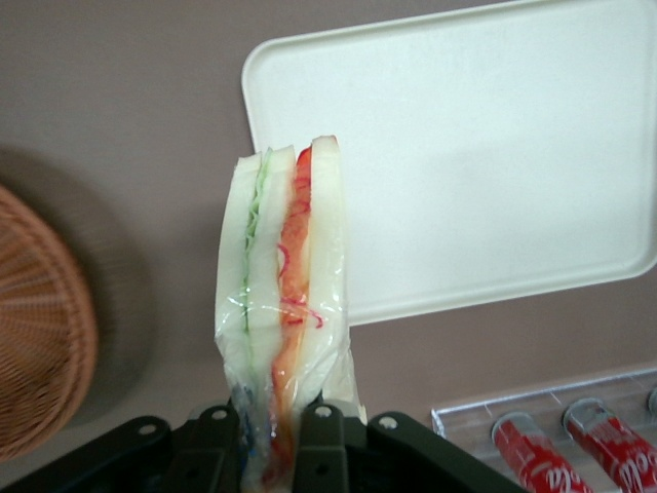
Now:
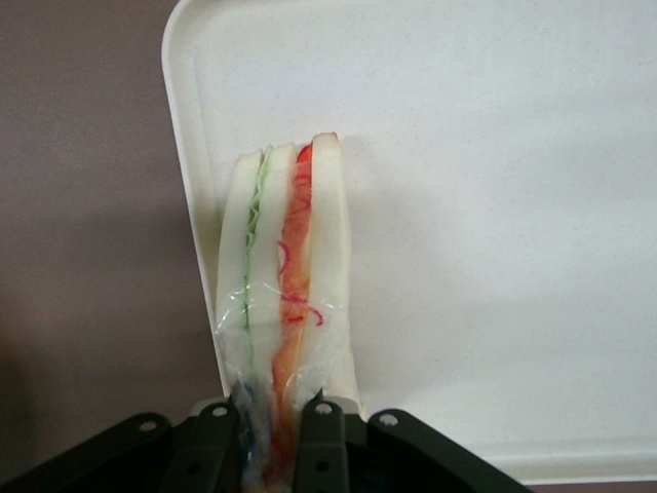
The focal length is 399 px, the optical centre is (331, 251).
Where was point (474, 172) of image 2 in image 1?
[411, 133]
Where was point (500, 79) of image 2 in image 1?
[419, 83]
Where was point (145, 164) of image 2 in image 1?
[228, 140]
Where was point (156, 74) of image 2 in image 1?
[234, 89]
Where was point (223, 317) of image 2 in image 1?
moved
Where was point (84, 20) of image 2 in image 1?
[193, 61]
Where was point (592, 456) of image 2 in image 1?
[490, 292]
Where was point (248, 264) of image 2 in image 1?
moved
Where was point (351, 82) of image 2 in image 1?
[342, 89]
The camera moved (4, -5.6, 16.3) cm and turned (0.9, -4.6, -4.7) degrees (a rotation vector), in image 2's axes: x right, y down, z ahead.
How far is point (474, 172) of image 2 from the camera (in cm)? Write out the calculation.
In image 1: (411, 133)
Lens distortion: small
Without the rotation = (411, 133) rotated by (-0.9, 4.6, 4.7) degrees = (454, 146)
Shift in y = 146 − 172 = -26 px
Pixels from centre = 146 − 251 = -105 px
Depth = (focal length × move down − pixels from centre × move ahead) ÷ shift = (399 × (-5.6) − (-105) × 16.3) ÷ (-26) = (-2234.4 − (-1711.5)) ÷ (-26) = -522.9 ÷ (-26) = 20.1 cm
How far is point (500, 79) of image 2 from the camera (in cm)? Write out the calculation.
In image 1: (419, 83)
Lens distortion: small
Without the rotation = (419, 83) rotated by (-0.9, 4.6, 4.7) degrees = (466, 96)
Shift in x = 466 − 500 = -34 px
Pixels from centre = 466 − 331 = 135 px
Depth = (focal length × move right − pixels from centre × move ahead) ÷ shift = (399 × 4 − 135 × 16.3) ÷ (-34) = (1596 − 2200.5) ÷ (-34) = -604.5 ÷ (-34) = 17.8 cm
